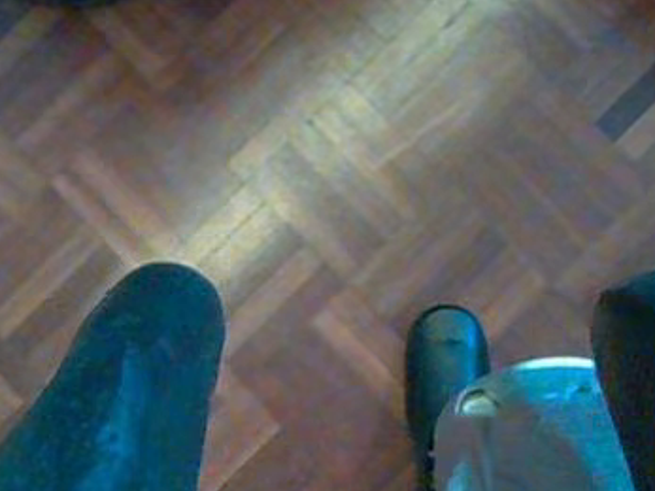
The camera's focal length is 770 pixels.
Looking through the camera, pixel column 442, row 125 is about 65.4 cm away.
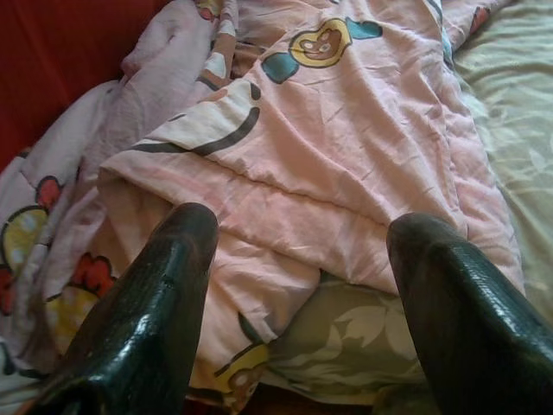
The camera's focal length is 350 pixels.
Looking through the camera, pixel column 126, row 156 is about 28.7 cm away.
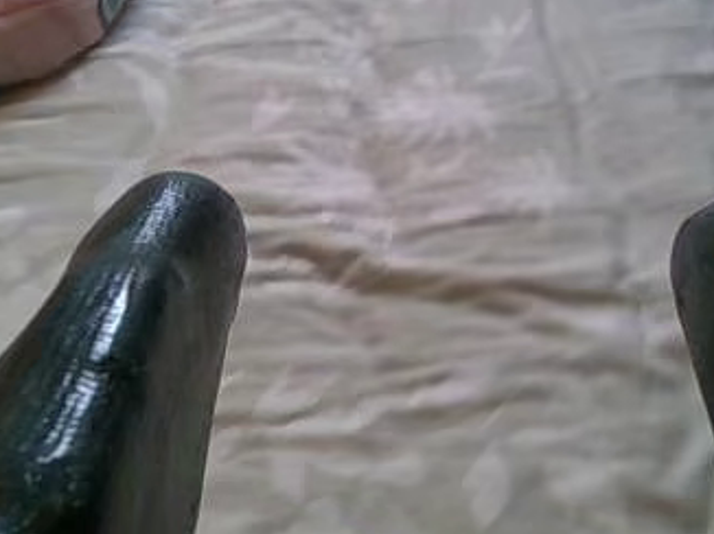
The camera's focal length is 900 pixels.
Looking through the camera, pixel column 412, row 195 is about 52.9 cm away.
